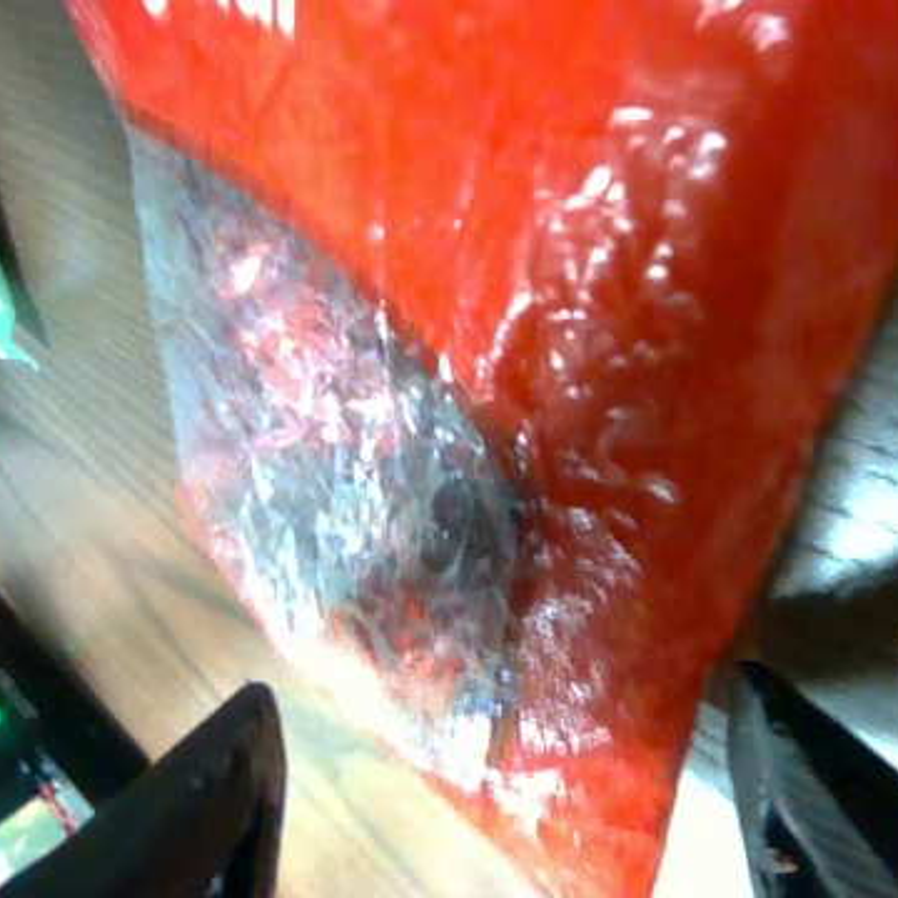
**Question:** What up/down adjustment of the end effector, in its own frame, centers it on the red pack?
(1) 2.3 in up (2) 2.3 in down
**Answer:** 1

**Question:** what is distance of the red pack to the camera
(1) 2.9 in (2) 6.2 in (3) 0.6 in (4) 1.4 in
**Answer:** 1

